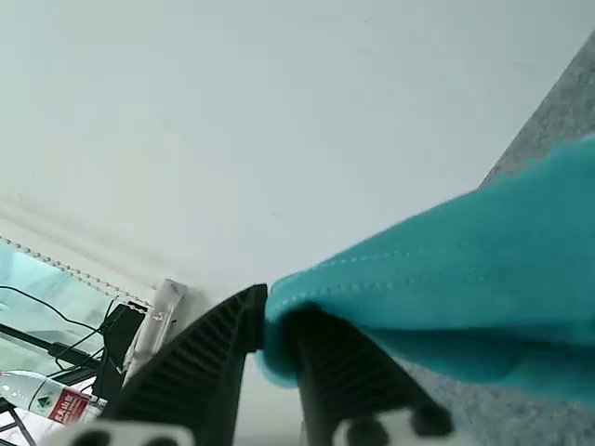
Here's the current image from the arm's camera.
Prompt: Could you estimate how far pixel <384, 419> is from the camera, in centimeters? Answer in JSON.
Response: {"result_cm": 7.7}

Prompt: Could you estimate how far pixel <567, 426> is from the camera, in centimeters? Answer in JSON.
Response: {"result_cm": 22.7}

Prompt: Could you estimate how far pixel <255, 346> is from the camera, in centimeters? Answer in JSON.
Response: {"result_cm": 11.7}

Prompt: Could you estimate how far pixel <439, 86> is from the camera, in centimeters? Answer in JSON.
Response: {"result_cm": 40.5}

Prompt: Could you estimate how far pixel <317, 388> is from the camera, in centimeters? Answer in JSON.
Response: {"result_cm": 8.9}

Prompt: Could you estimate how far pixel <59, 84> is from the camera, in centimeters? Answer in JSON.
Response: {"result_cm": 49.1}

